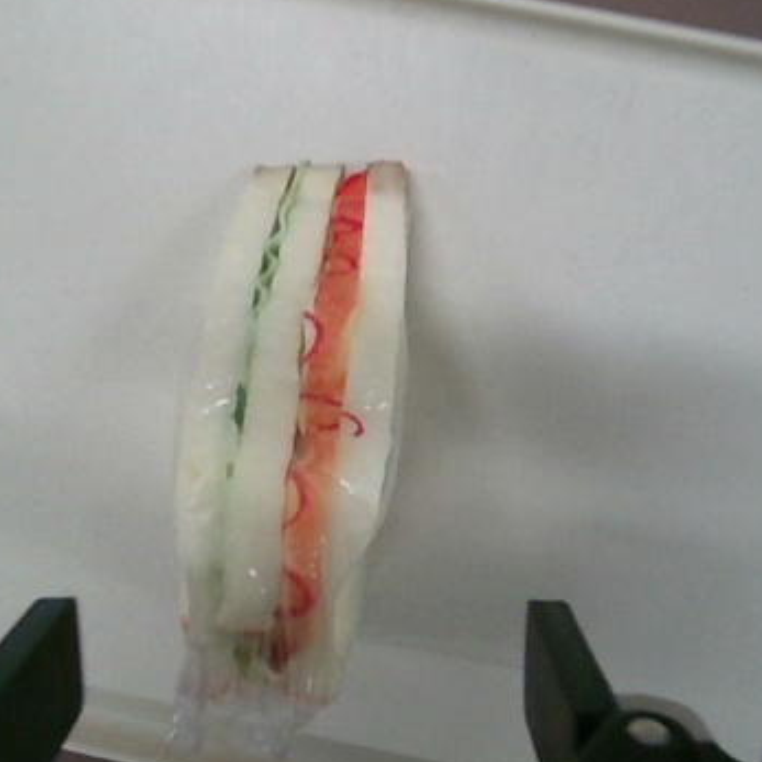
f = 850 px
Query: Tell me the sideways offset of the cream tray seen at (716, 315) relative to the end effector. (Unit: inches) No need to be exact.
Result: 5 in to the right
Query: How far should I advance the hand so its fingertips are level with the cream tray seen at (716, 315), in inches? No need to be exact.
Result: Approximately 4 in
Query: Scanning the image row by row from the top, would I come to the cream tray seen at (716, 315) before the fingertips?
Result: Yes
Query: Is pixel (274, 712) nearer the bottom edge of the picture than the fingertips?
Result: Yes
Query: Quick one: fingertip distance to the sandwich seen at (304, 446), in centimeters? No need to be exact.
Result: Approximately 4 cm
